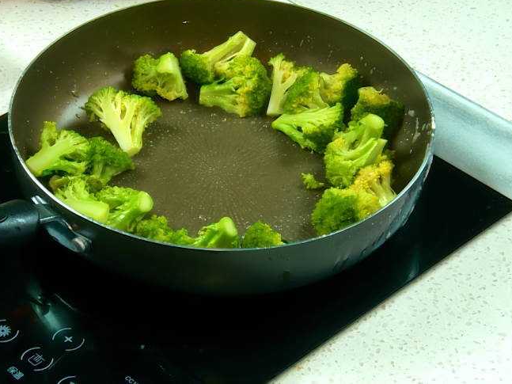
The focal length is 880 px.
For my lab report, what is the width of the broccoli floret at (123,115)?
4.6 centimeters

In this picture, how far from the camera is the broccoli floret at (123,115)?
64.4 centimeters

